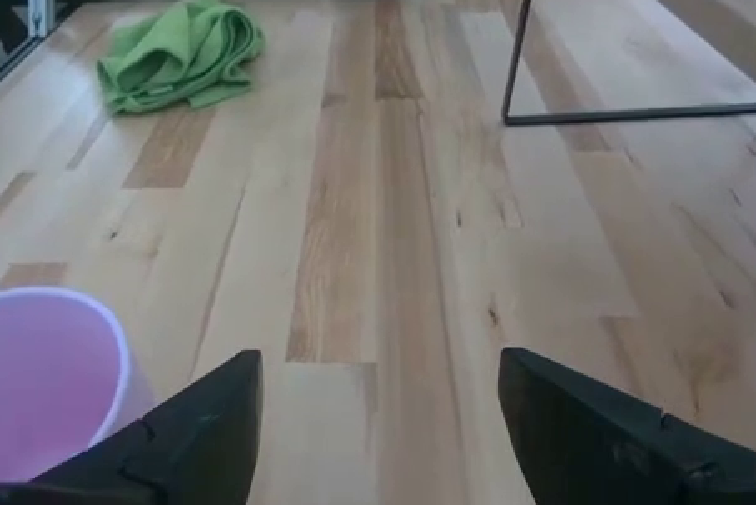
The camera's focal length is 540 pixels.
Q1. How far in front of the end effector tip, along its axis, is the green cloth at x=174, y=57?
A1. 37.9 centimeters or so.

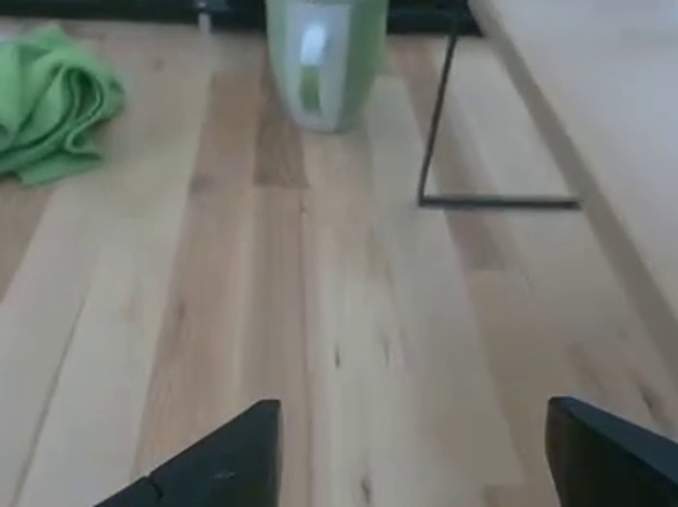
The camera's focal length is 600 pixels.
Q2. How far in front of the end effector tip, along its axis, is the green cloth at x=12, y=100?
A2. 33.1 centimeters or so.

